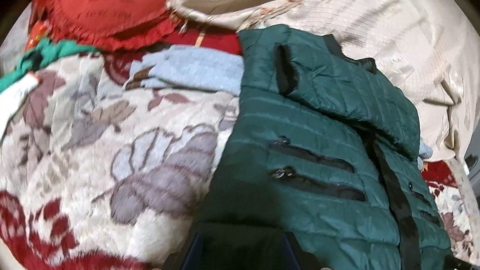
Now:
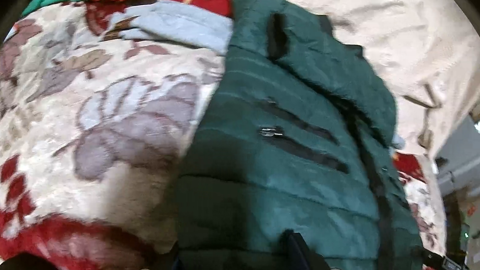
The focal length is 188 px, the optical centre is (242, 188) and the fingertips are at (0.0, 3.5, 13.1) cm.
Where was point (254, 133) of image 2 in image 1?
[264, 177]
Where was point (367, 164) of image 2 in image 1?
[387, 186]
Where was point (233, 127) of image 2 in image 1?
[245, 173]
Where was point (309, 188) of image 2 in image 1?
[319, 223]
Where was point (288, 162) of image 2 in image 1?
[299, 199]
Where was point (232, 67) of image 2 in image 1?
[244, 111]
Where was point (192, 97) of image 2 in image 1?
[209, 147]
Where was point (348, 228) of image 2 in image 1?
[361, 258]
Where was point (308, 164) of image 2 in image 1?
[320, 199]
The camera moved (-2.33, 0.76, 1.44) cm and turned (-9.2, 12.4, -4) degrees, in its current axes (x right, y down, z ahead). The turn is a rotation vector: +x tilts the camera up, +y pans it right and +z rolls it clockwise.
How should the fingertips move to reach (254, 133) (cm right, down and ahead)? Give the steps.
Same point in image 1: (264, 177)
Lens distortion: small
Corrected for the turn = (264, 177) rotated by (9.2, -12.4, 4) degrees = (225, 146)
Shift in x = 225 - 254 = -29 px
Pixels from centre = 225 - 242 = -17 px
Depth = (focal length * move right - pixels from centre * move ahead) / shift = (188 * (-2.33) - (-17) * 1.44) / (-29) = (-438.04 - (-24.48)) / (-29) = -413.56 / (-29) = 14.3 cm
Right of the camera = (x - centre x) * depth / focal length = (254 - 242) * 14.3 / 188 = 0.9 cm
Down from the camera = (y - centre y) * depth / focal length = (133 - 188) * 14.3 / 188 = -4.2 cm
Offset = (right, down, depth) - fingertips = (0.9, -4.2, 14.3) - (0.0, 3.5, 13.1) = (0.9, -7.7, 1.2) cm
Between the fingers? no
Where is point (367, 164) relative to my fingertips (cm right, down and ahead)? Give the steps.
Same point in image 1: (387, 186)
Lens distortion: too large to triangulate
Depth ~ 23.9 cm
Right of the camera ~ 19.2 cm
Down from the camera ~ -3.6 cm
Offset = (right, down, depth) - fingertips = (19.2, -3.6, 23.9) - (0.0, 3.5, 13.1) = (19.2, -7.1, 10.8) cm
Between the fingers? no
